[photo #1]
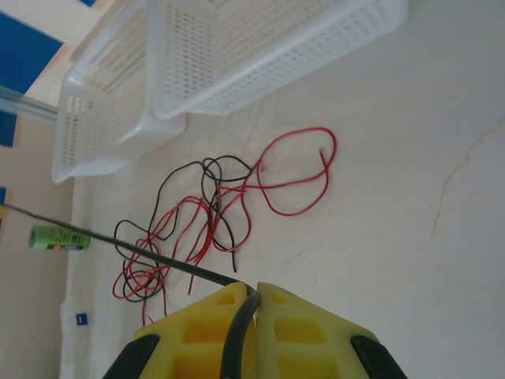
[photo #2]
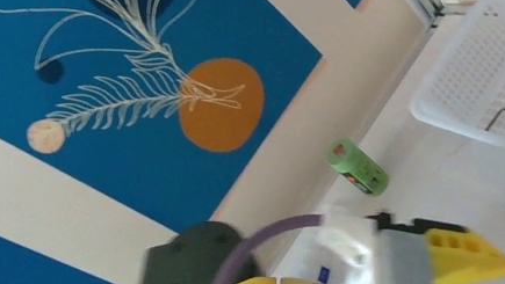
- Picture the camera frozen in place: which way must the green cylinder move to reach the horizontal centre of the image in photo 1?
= right
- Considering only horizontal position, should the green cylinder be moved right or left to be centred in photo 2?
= left
